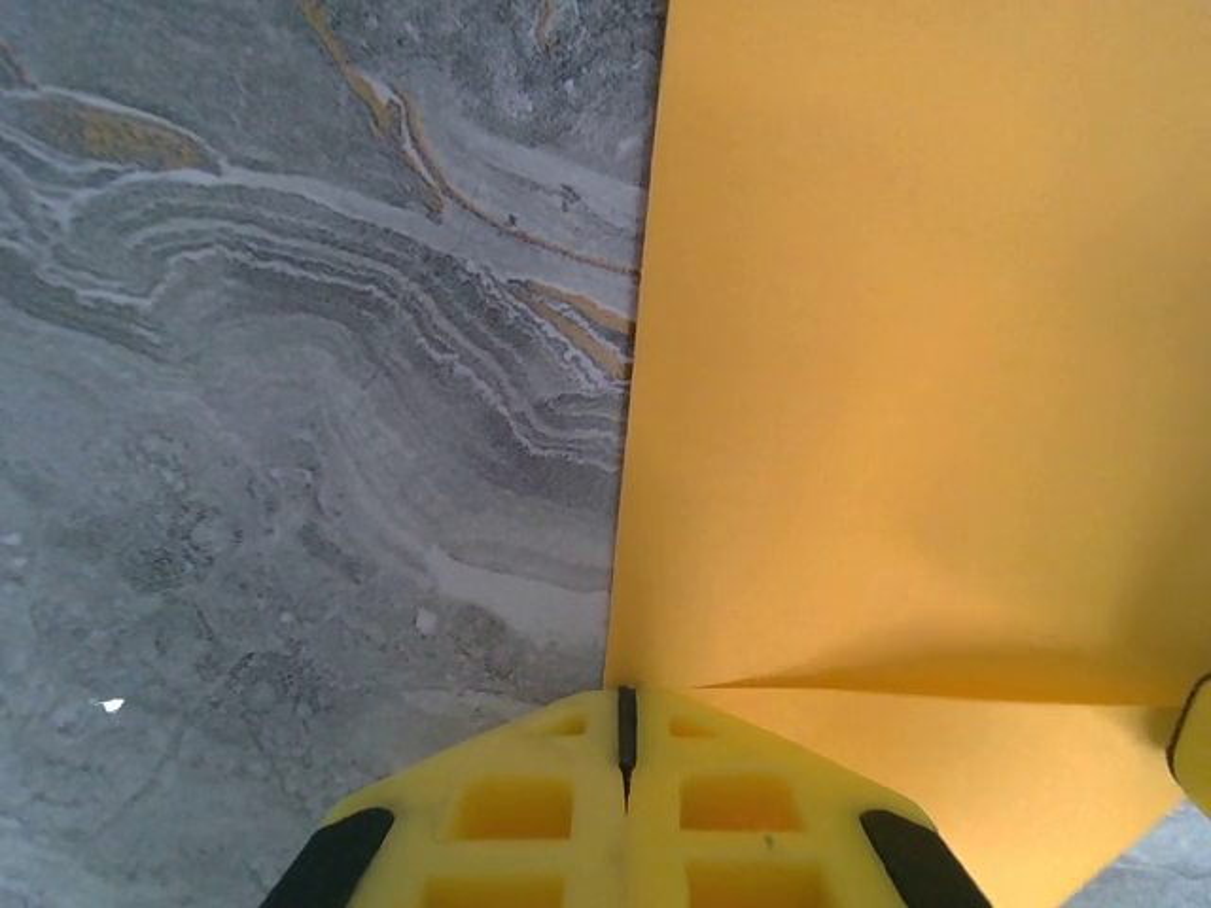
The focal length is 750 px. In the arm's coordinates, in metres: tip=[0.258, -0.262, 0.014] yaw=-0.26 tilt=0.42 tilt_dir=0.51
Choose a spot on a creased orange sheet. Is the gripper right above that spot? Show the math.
Creased orange sheet: pixel (914, 519)
Going straight down, the gripper lands at: (625, 734)
Error right in the picture ≈ 0.039 m
Error up in the picture ≈ 0.025 m
Picture right, in the arm's axes = (cos(yaw), sin(yaw)) = (cos(-0.26), sin(-0.26)) = (0.966, -0.257)
Picture up, in the arm's axes = (-sin(yaw), cos(yaw)) = (0.257, 0.966)
Move = error right · picture right + error up · picture up = 0.039 · (0.966, -0.257) + 0.025 · (0.257, 0.966) = (0.044, 0.014) m
Goal = tip + move = (0.258, -0.262) + (0.044, 0.014) = (0.302, -0.248) m
Distance to move = √(0.044² + 0.014²) = 0.046 m
Lined up (within 0.02 m)? 0.046 ≥ 0.02, so no
